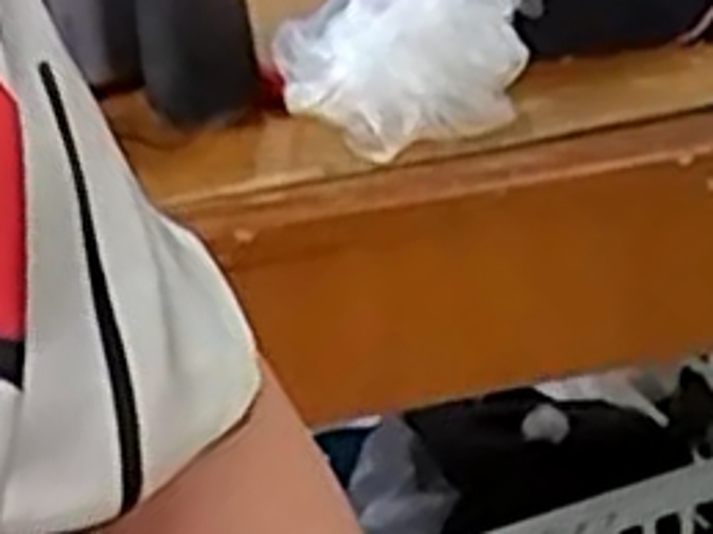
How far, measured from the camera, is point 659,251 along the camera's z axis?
70.2 cm

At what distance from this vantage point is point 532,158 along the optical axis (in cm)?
67.5

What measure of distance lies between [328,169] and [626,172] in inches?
4.71

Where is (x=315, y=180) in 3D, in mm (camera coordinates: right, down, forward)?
(-16, -34, 675)

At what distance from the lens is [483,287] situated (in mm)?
723

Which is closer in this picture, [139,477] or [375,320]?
[139,477]

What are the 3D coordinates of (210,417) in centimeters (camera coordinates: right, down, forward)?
(-3.2, 3.3, 37.2)

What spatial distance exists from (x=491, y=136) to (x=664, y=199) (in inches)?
2.99

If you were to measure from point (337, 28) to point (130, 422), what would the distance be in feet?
1.19

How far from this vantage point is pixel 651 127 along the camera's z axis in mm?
687

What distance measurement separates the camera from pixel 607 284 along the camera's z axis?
71.5 cm

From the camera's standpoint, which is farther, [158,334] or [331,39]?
[331,39]

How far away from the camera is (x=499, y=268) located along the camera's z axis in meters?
0.72

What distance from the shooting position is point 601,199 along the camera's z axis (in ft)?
2.27

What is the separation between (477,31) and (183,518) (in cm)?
35.9

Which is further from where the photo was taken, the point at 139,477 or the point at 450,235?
the point at 450,235

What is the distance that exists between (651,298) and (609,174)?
0.06m

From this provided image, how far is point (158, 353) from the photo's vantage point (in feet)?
1.15

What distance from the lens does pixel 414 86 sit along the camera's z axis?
0.67 metres

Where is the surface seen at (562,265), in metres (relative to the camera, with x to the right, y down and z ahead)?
(0.087, -0.001, 0.714)

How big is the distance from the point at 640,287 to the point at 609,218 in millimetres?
36
